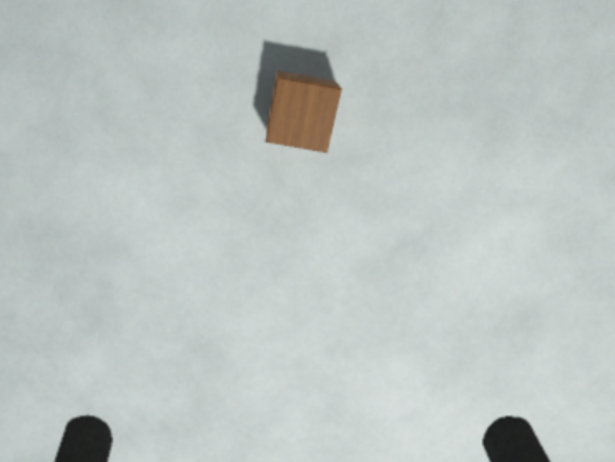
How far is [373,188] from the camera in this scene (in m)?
0.364

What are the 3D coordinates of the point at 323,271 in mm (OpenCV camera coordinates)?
(10, 28, 383)

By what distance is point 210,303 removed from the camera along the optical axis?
0.387 meters

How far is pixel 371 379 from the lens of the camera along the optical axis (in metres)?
0.416

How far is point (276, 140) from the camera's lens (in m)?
0.314

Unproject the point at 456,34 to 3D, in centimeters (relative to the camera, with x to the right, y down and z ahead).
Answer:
(8.1, -10.9, 33.6)

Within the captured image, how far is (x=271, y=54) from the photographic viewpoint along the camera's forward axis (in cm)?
33.2

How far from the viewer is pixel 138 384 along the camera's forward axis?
0.408m

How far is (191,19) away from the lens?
1.059 ft

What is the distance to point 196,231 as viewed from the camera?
0.367m

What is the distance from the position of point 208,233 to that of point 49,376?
17.2 cm

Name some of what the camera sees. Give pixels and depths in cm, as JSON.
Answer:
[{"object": "cube", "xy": [303, 112], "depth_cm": 31.0}]
